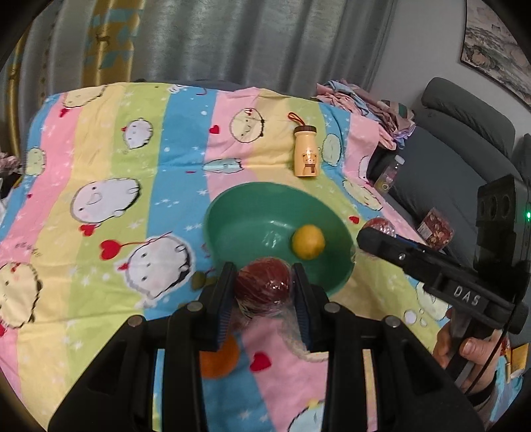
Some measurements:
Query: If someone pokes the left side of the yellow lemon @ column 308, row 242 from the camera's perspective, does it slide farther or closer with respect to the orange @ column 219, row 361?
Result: Farther.
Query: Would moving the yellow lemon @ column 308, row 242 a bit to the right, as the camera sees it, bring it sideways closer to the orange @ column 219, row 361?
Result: No.
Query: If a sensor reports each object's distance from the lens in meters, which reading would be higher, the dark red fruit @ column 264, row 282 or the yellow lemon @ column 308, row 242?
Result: The yellow lemon.
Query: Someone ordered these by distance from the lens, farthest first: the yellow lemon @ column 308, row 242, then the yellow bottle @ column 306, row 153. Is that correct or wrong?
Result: Wrong.
